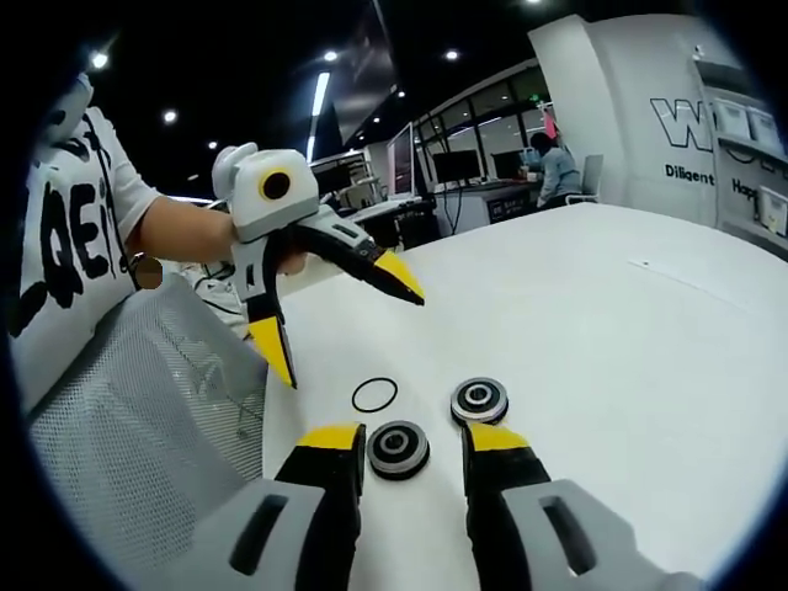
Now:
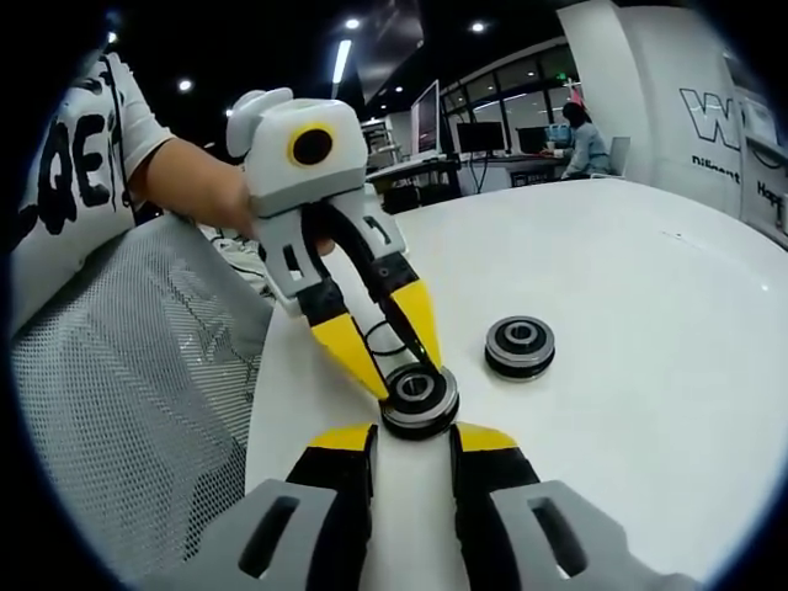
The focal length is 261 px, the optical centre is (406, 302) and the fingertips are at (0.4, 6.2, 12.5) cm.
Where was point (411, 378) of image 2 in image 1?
[391, 435]
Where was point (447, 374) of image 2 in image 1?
[420, 431]
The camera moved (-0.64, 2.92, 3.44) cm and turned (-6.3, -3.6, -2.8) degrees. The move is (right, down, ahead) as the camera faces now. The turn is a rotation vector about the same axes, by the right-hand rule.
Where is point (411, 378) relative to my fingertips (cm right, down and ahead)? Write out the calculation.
Same point in image 1: (391, 435)
Lens distortion: too large to triangulate
Depth by eye ≈ 13.1 cm
Right of the camera = (x − centre x) × depth ÷ focal length = (411 − 406) × 13.1 ÷ 261 = 0.3 cm
Down from the camera = (y − centre y) × depth ÷ focal length = (378 − 302) × 13.1 ÷ 261 = 3.8 cm
Offset = (right, down, depth) − fingertips = (0.3, 3.8, 13.1) − (0.4, 6.2, 12.5) = (-0.1, -2.4, 0.6) cm
Between the fingers? no
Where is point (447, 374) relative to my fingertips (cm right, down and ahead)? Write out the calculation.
Same point in image 1: (420, 431)
Lens distortion: too large to triangulate
Depth by eye ≈ 13.1 cm
Right of the camera ≈ 2.1 cm
Down from the camera ≈ 3.8 cm
Offset = (right, down, depth) − fingertips = (2.1, 3.8, 13.1) − (0.4, 6.2, 12.5) = (1.7, -2.4, 0.6) cm
Between the fingers? no
